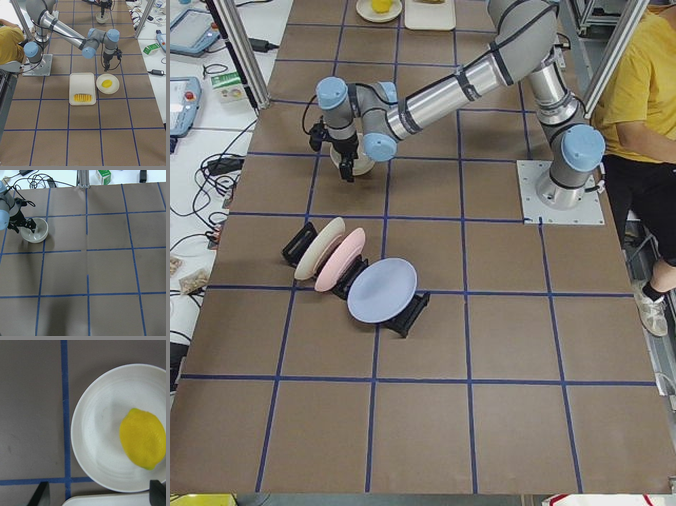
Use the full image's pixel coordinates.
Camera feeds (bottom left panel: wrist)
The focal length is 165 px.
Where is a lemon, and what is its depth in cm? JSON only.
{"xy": [142, 439], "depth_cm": 21.8}
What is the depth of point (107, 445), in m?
0.28
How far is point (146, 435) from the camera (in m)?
0.21
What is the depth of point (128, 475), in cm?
28.2
